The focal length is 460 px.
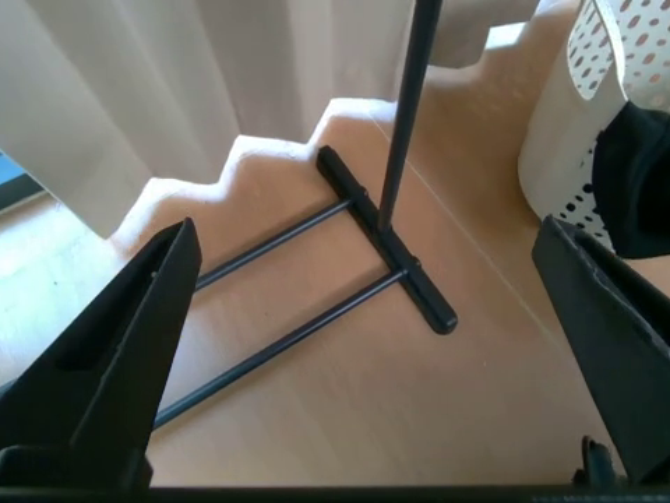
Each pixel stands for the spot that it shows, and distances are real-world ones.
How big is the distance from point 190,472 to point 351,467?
0.234 metres

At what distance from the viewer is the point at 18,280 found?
2.560 ft

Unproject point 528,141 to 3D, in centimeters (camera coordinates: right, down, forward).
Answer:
(34.3, -19.5, 80.6)

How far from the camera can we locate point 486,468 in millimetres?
662

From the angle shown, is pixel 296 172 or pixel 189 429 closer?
pixel 189 429

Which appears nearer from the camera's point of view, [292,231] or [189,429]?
[189,429]

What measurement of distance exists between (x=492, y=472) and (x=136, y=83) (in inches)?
28.90

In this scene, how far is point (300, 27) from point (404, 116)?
263 mm

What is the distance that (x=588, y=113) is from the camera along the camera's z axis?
1.905ft

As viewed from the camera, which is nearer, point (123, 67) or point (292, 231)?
point (123, 67)

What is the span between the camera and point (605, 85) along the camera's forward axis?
530mm

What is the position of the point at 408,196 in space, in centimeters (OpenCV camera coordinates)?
(13.8, -10.3, 85.8)

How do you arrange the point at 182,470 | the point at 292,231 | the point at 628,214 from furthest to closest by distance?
1. the point at 292,231
2. the point at 182,470
3. the point at 628,214

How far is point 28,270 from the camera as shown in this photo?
788 millimetres

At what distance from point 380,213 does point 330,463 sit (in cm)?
38.7

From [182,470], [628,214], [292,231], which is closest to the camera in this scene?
[628,214]

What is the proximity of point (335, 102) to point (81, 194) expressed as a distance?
1.692 ft

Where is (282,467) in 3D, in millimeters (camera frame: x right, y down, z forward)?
(-77, 316, 663)

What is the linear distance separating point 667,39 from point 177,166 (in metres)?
0.864

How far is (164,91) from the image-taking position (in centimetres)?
61.0

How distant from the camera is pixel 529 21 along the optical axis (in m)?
1.046

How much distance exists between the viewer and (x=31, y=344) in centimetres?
73.5

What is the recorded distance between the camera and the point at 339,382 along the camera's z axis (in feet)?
2.347
